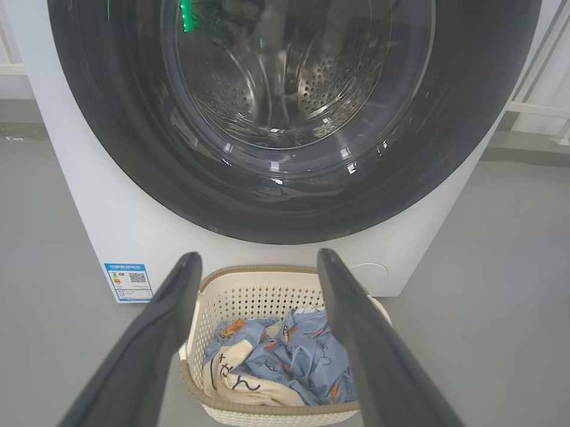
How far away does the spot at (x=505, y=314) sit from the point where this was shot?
66.6cm
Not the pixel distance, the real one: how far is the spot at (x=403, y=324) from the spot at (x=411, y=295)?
9.0cm
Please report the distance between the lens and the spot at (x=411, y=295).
67.7cm
